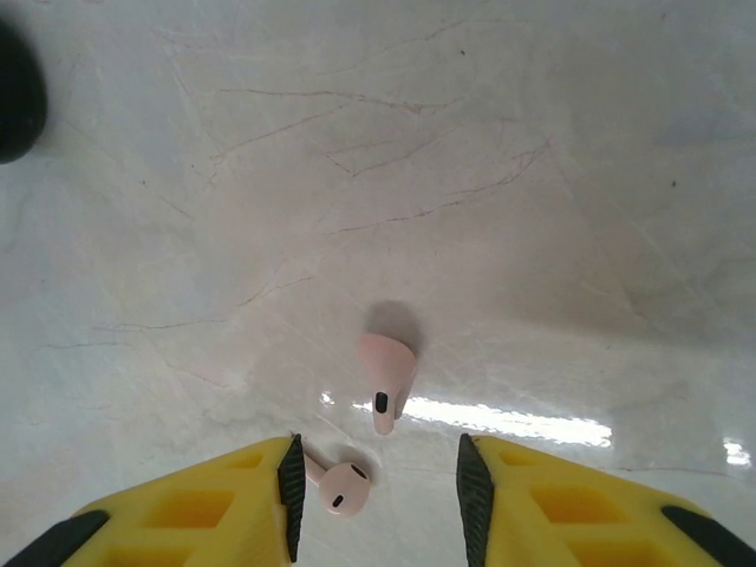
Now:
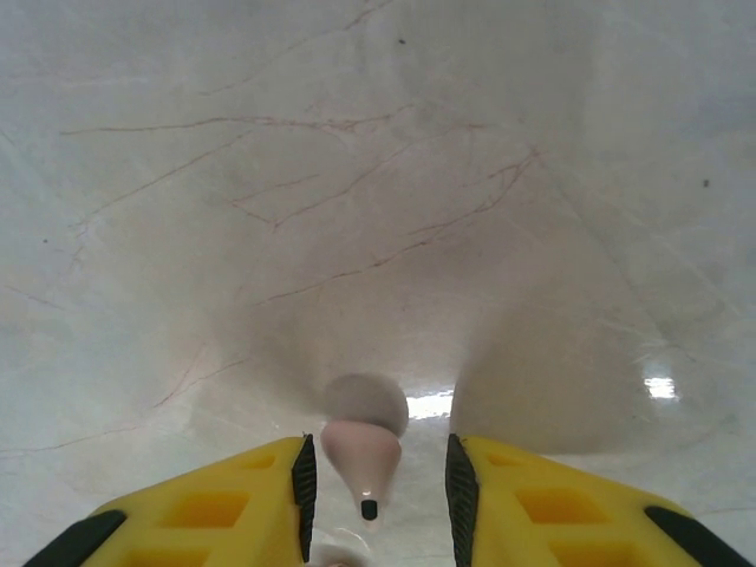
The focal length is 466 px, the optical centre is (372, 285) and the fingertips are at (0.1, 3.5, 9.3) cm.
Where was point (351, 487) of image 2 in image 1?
[373, 396]
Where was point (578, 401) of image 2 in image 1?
[559, 350]
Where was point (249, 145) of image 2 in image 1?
[346, 114]
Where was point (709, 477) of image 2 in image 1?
[660, 436]
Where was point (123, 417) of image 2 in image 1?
[215, 311]
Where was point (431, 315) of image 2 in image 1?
[454, 261]
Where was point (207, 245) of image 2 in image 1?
[302, 183]
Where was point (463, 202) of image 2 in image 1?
[490, 175]
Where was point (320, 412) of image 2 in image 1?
[360, 327]
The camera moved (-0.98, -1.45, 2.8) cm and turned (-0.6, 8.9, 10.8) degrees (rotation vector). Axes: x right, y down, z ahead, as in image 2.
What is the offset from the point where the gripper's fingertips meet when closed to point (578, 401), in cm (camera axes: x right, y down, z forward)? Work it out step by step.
In image 1: (559, 350)
Lens distortion: small
Corrected for the turn = (559, 350) rotated by (0.6, -8.9, -10.8) degrees = (487, 314)
Disparity in x = 487 - 578 = -91 px
Pixels from centre = 487 - 372 = 115 px
Depth = (focal length · move right - pixels from centre · move ahead) / disparity = (466 · (-0.98) - 115 · 2.8) / (-91) = (-456.68 - 322) / (-91) = -778.68 / (-91) = 8.6 cm
Right of the camera = (x - centre x) · depth / focal length = (578 - 372) · 8.6 / 466 = 3.8 cm
Down from the camera = (y - centre y) · depth / focal length = (401 - 285) · 8.6 / 466 = 2.1 cm
Offset = (right, down, depth) - fingertips = (3.8, 2.1, 8.6) - (0.1, 3.5, 9.3) = (3.7, -1.4, -0.7) cm
If I closed now, would that point be between the fingertips? maybe
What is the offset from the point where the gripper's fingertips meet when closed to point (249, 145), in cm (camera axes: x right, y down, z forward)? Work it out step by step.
In image 1: (346, 114)
Lens distortion: small
Corrected for the turn = (346, 114) rotated by (0.6, -8.9, -10.8) degrees = (239, 119)
Disparity in y = 119 - 145 = -26 px
Pixels from centre = 119 - 285 = -166 px
Depth = (focal length · move down - pixels from centre · move ahead) / disparity = (466 · (-1.45) - (-166) · 2.8) / (-26) = (-675.7 - (-464.8)) / (-26) = -210.9 / (-26) = 8.1 cm
Right of the camera = (x - centre x) · depth / focal length = (249 - 372) · 8.1 / 466 = -2.1 cm
Down from the camera = (y - centre y) · depth / focal length = (145 - 285) · 8.1 / 466 = -2.4 cm
Offset = (right, down, depth) - fingertips = (-2.1, -2.4, 8.1) - (0.1, 3.5, 9.3) = (-2.2, -5.9, -1.2) cm
If I closed now, would that point be between the fingertips? no
